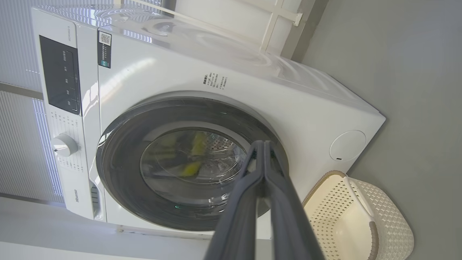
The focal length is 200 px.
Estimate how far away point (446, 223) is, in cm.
35.4
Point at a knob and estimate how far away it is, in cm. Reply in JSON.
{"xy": [64, 144], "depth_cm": 43.5}
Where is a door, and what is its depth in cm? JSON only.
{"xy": [120, 159], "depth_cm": 44.8}
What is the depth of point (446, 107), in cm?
40.6
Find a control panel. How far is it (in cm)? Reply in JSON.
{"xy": [60, 74], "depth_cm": 37.7}
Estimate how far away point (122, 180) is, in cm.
47.7
